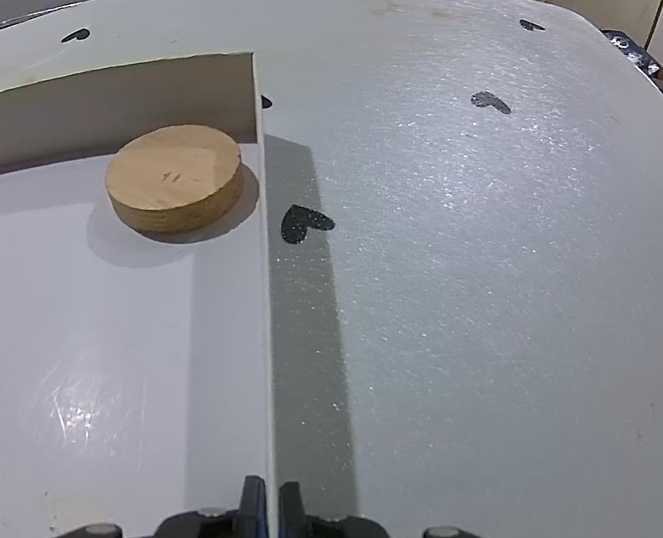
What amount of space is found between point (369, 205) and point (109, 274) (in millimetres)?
126

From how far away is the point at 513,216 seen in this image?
0.832ft

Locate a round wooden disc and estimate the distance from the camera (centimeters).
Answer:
(175, 178), 23.1 centimeters

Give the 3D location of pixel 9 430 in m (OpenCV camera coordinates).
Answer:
(-0.125, 0.058, 0.163)

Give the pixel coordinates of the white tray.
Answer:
[266, 318]

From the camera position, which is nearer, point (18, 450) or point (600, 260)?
point (18, 450)

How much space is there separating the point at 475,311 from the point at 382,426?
68 mm

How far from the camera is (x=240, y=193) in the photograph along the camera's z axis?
24.4 cm

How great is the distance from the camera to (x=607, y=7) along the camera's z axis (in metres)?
1.66

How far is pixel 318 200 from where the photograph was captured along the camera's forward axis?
0.821 feet

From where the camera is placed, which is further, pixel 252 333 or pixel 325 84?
pixel 325 84

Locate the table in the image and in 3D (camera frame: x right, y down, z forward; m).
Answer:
(503, 275), at (0.079, 0.001, 0.228)

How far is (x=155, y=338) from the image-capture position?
0.636 ft

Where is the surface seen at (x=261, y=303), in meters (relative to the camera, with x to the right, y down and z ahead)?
(-0.028, 0.014, 0.207)

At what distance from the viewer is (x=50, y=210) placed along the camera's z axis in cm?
24.0

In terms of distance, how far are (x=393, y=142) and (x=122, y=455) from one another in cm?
21.4

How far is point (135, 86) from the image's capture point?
0.826 ft

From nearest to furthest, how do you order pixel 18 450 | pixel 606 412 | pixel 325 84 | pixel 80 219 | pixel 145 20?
pixel 18 450
pixel 606 412
pixel 80 219
pixel 325 84
pixel 145 20

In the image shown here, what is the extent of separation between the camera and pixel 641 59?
135.5 cm

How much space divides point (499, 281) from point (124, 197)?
0.17 m
